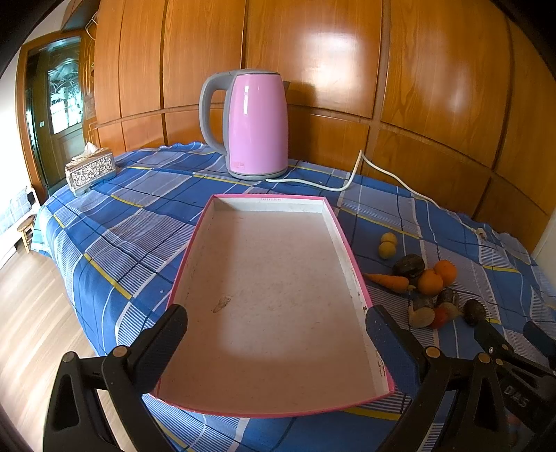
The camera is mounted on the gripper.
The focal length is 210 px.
the pink kettle seen at (255, 125) range from camera (inches) = 14.9
camera range to the tray seen at (278, 296) (inches) = 8.7
deeper of point (195, 70) and point (158, 329) = point (195, 70)
measured depth of point (400, 237) (inches) = 13.1
extra camera distance point (253, 230) compared to point (262, 258) (inches) = 1.7
point (117, 267) observed depth (inches) = 9.3
distance camera to point (239, 228) (inches) = 12.1
distance from the pink kettle seen at (255, 125) to point (117, 267) (inches) = 13.9
